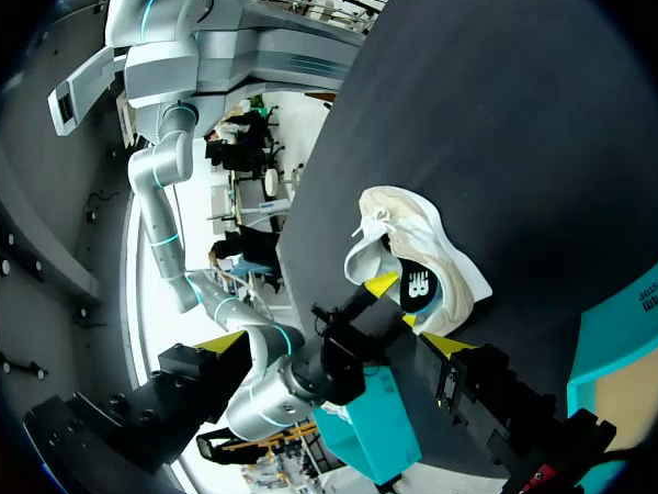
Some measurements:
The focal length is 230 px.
Relative to the camera, the shoe at pixel x=430, y=254 sits at a depth of 27.3 cm.
Out of pixel x=369, y=422 and pixel x=462, y=237, closest to the camera is pixel x=462, y=237.
From where the picture was taken, pixel x=217, y=168 is about 390.5 cm away.
Depth-wise, of pixel x=496, y=328 and pixel x=302, y=296, the nearer is pixel x=496, y=328.
